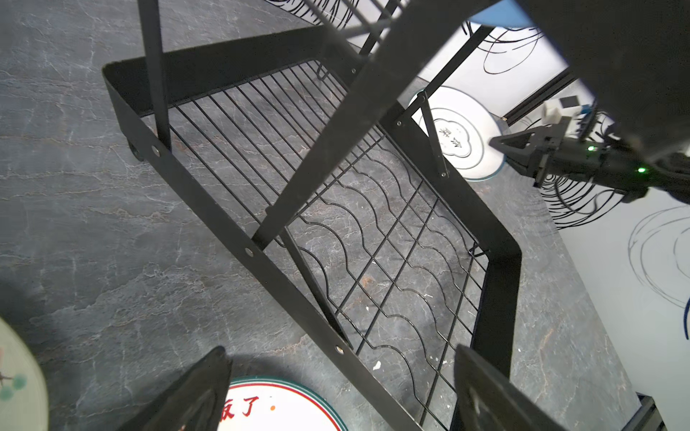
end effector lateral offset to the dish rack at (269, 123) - 9.0 cm left.
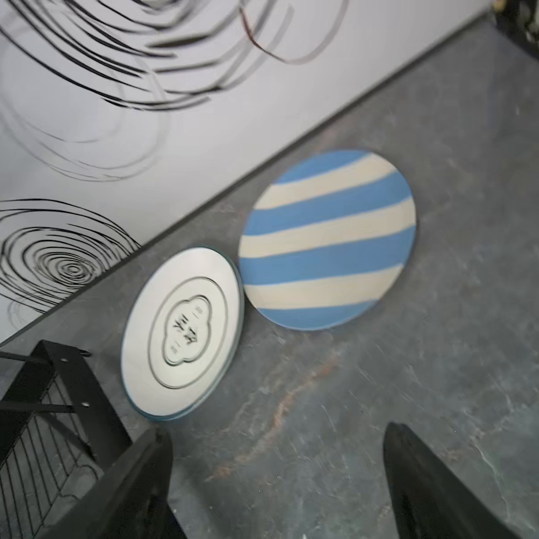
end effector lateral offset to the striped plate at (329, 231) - 5.4 cm right.
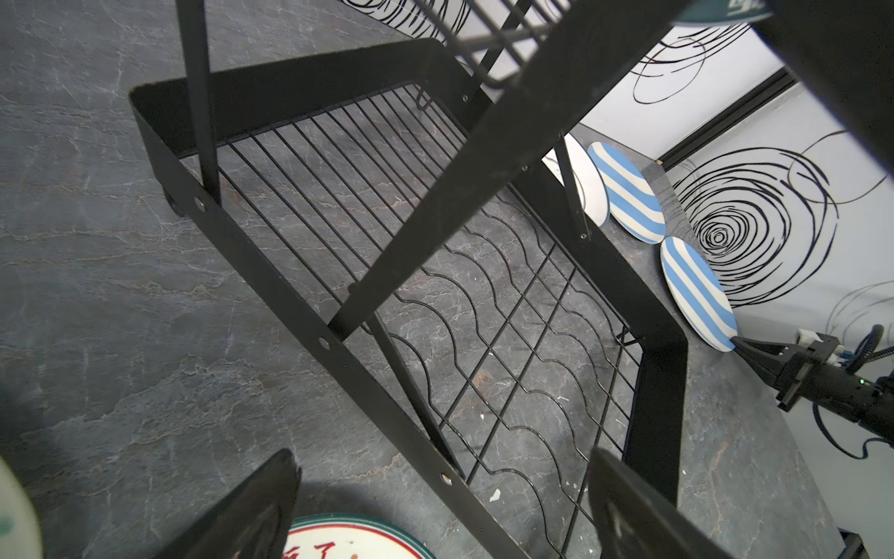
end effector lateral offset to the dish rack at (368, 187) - 7.1 cm left.
